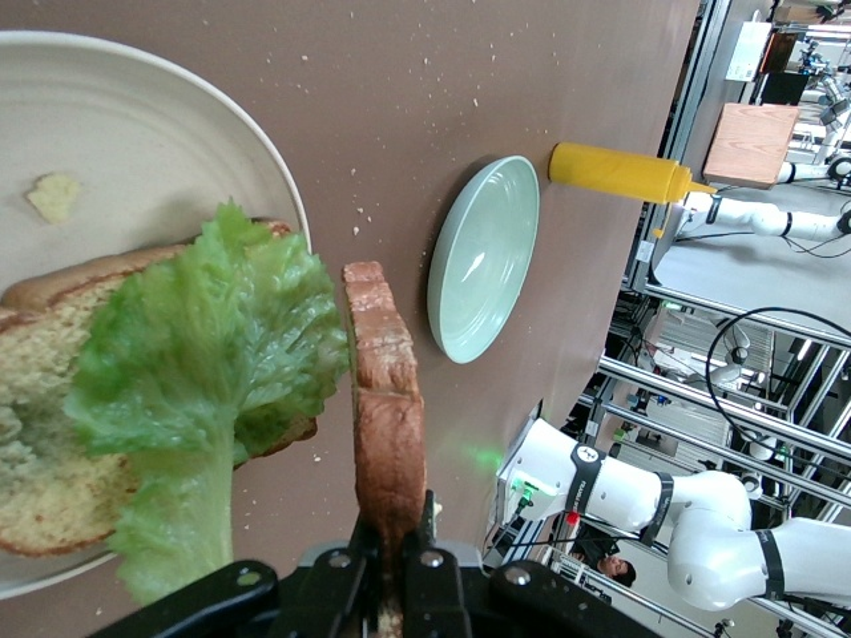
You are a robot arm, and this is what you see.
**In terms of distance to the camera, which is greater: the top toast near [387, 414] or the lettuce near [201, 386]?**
the lettuce

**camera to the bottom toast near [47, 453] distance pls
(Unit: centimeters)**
Close to 18.2 centimeters.

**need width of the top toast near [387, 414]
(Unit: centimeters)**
Maybe 1.7 centimeters.

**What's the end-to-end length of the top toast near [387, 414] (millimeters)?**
91 millimeters.

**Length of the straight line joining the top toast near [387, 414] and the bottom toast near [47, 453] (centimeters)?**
Approximately 13.9 centimeters.

